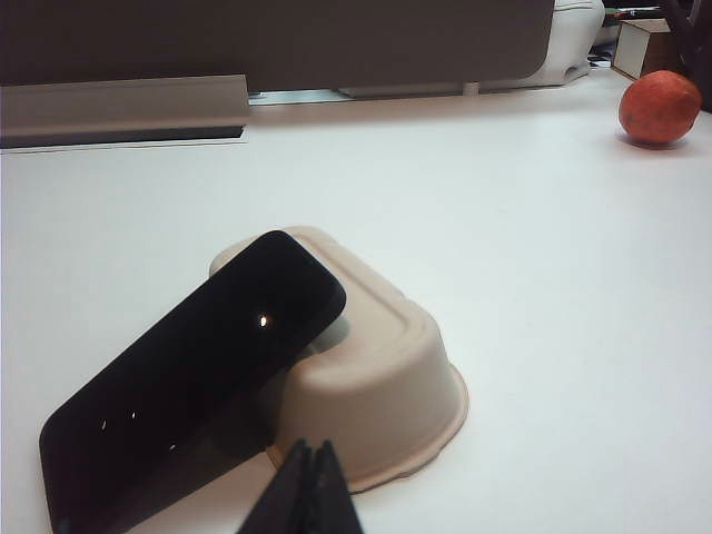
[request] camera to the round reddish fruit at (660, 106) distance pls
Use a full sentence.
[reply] The estimated depth of the round reddish fruit at (660, 106) from the camera is 54.2 centimetres.
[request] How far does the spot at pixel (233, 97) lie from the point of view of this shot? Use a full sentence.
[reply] The spot at pixel (233, 97) lies at roughly 70.8 centimetres from the camera.
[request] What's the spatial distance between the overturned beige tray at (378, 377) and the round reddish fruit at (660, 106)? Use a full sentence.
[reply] distance from the overturned beige tray at (378, 377) to the round reddish fruit at (660, 106) is roughly 49.4 centimetres
